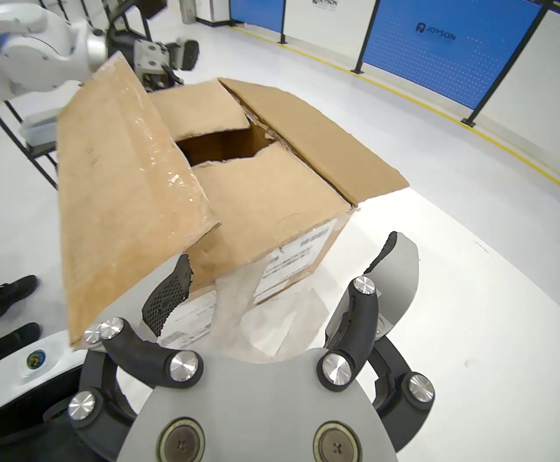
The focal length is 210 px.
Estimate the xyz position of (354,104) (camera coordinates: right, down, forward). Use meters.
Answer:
(0.853, -1.189, 2.025)

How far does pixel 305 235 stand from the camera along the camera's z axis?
181 millimetres

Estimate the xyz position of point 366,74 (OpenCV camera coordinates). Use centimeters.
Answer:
(123.2, -187.6, 250.5)

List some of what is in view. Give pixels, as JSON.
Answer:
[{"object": "loose clear tape", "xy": [237, 297]}]

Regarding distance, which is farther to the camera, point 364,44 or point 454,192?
point 364,44

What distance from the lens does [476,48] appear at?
5.283 feet

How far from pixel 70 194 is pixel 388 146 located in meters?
1.942

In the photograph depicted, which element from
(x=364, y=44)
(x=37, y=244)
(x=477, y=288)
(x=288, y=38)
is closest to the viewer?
(x=477, y=288)

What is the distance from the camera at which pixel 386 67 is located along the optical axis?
90.78 inches

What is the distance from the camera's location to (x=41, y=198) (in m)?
1.237

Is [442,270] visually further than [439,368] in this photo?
Yes

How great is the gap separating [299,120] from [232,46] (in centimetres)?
356.3

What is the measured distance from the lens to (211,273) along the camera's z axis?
0.156m

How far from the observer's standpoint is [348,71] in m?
2.548

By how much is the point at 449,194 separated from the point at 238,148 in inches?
64.41

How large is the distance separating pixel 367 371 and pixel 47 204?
177.0 centimetres

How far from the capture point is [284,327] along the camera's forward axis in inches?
10.93

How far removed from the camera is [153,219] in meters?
0.157
